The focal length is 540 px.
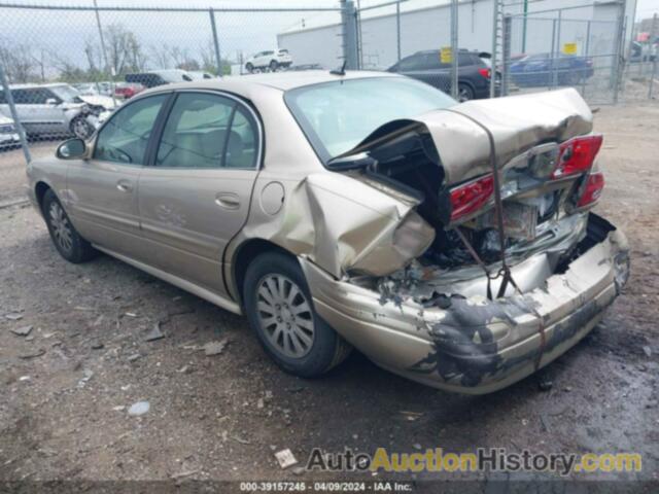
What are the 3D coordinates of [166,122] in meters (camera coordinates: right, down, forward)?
(-1.11, -0.85, 3.71)

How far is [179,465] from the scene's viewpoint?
8.29 feet

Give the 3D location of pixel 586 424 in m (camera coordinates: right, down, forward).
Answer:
(1.22, 0.85, 2.59)

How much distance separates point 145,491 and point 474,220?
194 cm

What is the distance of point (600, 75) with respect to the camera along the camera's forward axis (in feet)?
57.4

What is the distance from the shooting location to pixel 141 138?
390 cm

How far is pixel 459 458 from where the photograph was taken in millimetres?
2449

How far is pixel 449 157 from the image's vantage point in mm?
2248

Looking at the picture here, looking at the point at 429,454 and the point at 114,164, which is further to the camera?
the point at 114,164

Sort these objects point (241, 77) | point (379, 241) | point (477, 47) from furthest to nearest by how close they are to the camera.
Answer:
point (477, 47) > point (241, 77) > point (379, 241)

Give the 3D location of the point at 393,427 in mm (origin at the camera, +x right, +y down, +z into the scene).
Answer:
(317, 889, 2674)

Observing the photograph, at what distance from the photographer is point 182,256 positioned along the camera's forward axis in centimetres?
355

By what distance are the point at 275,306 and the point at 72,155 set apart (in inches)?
98.4

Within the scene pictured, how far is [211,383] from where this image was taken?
10.3 ft

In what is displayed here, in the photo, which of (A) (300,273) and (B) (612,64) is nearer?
(A) (300,273)

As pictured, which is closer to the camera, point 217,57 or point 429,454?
point 429,454

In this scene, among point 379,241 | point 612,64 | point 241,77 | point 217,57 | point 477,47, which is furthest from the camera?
point 477,47

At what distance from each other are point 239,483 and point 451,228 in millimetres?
1484

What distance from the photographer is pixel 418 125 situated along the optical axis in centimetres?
234

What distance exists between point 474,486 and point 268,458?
0.93 m

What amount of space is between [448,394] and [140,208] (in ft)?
7.82

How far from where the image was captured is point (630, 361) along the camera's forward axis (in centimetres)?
304

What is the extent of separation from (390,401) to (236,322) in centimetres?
141
